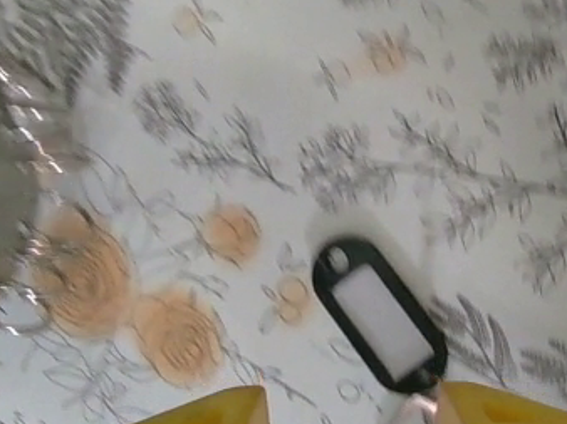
left/right shift for the black-framed tag = Right 1.5 centimetres
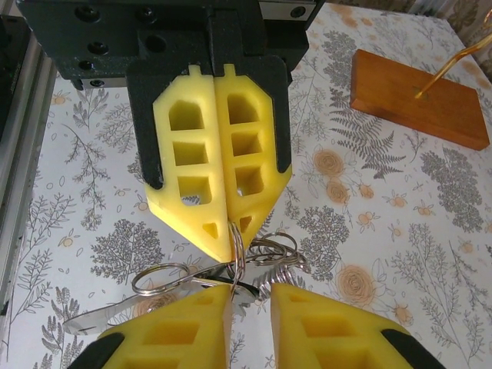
left/right shift for the silver strip near column 274, row 11 = Right 0.9 centimetres
